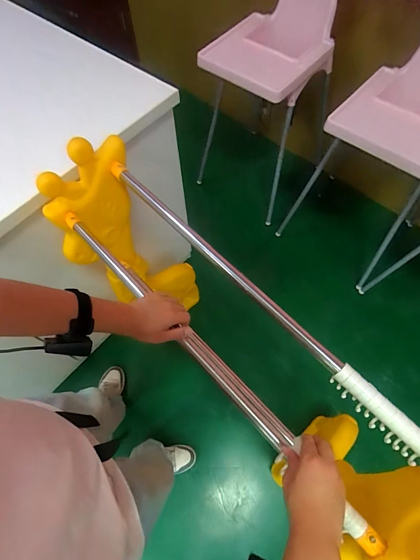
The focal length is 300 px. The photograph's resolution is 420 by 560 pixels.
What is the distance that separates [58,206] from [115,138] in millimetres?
197

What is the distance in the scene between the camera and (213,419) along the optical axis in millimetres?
1332

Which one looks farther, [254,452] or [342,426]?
[254,452]

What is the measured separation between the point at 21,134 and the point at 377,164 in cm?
178.2

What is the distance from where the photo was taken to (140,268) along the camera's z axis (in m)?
1.010

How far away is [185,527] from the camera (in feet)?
3.689

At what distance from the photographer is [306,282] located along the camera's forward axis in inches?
78.25

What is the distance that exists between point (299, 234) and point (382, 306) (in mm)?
672

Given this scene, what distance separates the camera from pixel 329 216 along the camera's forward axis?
6.308 feet

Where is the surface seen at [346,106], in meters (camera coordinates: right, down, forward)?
(0.522, -0.654, 1.208)

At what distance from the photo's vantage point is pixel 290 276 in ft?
6.610

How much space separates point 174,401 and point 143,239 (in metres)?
0.815

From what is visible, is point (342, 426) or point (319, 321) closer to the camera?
point (342, 426)

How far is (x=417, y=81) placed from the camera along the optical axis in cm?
125.5

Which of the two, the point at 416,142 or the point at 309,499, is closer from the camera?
the point at 309,499

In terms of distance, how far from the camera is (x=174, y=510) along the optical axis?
3.804 feet

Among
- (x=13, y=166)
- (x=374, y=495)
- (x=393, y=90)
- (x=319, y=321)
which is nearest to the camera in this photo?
(x=374, y=495)

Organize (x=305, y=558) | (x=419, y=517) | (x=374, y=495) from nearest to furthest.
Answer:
(x=305, y=558) < (x=419, y=517) < (x=374, y=495)

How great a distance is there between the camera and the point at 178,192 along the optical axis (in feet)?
4.135

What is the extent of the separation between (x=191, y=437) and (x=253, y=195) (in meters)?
1.507

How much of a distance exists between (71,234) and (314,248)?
160.5 centimetres

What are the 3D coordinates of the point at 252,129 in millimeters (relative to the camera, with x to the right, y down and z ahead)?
(290, -992, 2099)

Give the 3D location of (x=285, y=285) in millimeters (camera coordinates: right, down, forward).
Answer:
(518, 53, 2021)
